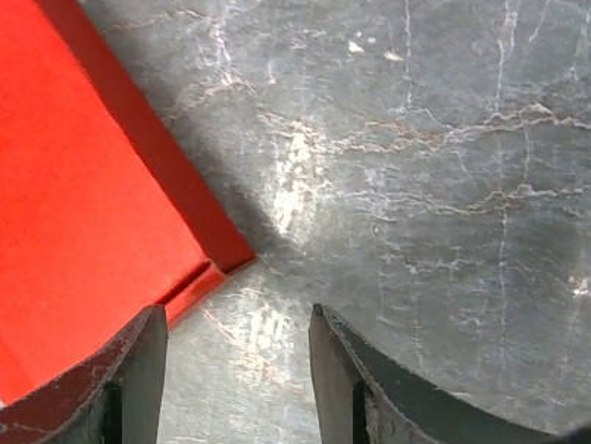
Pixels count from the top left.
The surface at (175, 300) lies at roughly 15.9 centimeters from the camera.
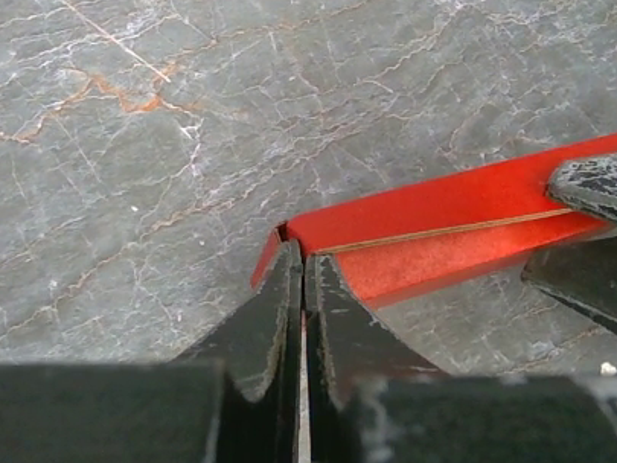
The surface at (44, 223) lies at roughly 22.4 centimeters from the camera.
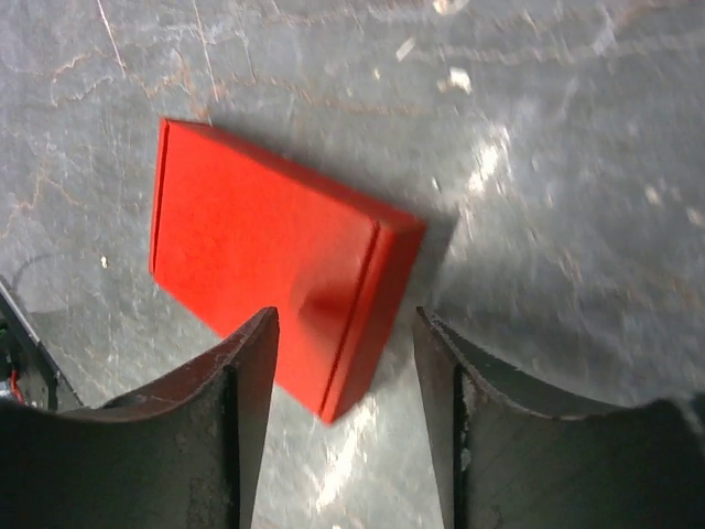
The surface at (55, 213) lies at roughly 34.9 centimeters from the camera.
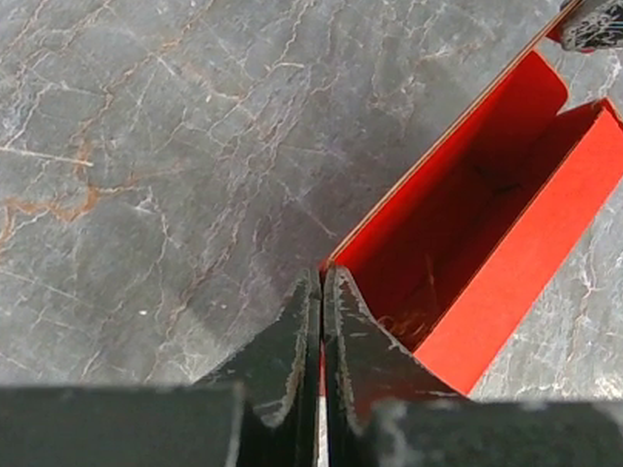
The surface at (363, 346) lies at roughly 9.7 centimeters from the camera.
